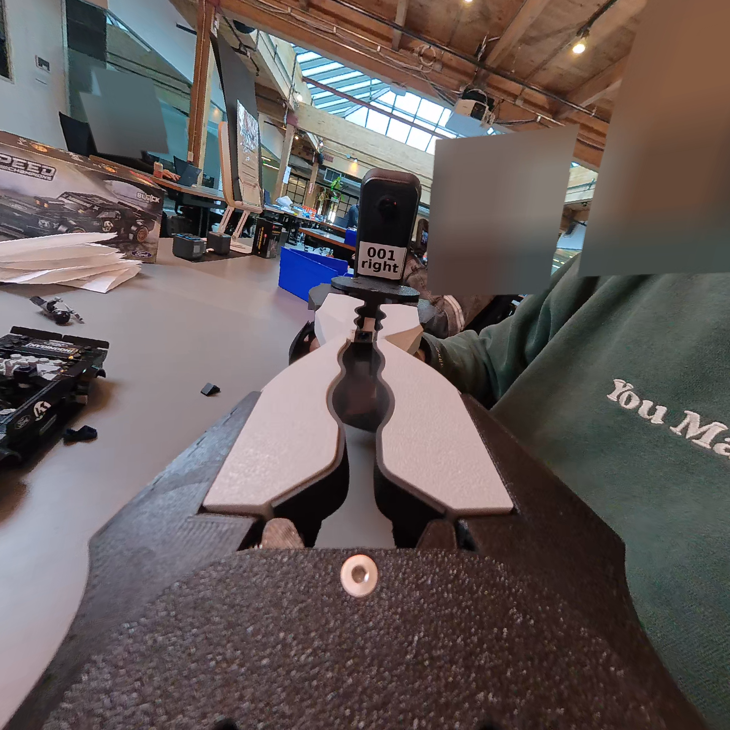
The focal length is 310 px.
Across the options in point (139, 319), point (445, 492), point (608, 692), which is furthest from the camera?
point (139, 319)

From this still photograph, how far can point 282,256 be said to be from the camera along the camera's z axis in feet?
2.571

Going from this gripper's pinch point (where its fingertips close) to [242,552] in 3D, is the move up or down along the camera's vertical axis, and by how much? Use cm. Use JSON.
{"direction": "down", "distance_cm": 4.4}

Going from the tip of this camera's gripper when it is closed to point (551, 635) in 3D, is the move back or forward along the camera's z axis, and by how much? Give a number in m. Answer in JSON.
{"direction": "back", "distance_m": 0.100}

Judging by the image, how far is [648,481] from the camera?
16.9 centimetres

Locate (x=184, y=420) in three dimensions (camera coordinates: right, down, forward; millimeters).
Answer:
(-152, 47, 257)

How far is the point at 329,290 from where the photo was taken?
0.749 feet

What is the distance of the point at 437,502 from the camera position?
2.54 inches

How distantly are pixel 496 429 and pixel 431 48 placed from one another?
18.218 ft

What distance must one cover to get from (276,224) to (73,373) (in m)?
1.087

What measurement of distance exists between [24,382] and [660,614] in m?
0.375

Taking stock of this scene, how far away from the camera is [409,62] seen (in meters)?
3.978

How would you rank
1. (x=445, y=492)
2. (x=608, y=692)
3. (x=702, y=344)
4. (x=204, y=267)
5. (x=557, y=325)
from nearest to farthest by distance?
(x=608, y=692), (x=445, y=492), (x=702, y=344), (x=557, y=325), (x=204, y=267)

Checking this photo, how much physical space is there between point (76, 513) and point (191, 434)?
0.085 meters

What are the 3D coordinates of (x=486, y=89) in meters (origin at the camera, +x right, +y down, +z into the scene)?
(1.592, -3.604, 4.013)

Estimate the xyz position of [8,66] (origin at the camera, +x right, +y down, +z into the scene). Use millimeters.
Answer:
(-4321, -3620, 3717)

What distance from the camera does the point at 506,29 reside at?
131.72 inches

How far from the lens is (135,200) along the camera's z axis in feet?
1.730

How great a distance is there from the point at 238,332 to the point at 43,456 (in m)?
0.284

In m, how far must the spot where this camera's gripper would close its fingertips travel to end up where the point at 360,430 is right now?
0.196

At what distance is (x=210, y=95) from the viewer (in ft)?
14.647

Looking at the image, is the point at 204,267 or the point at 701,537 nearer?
the point at 701,537

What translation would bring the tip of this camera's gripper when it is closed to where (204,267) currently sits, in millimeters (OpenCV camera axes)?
(-390, -228, 605)

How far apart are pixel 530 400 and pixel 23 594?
34.5cm

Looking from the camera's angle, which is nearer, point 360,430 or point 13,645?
point 13,645

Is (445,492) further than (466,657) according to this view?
Yes

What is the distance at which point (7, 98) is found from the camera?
3794mm
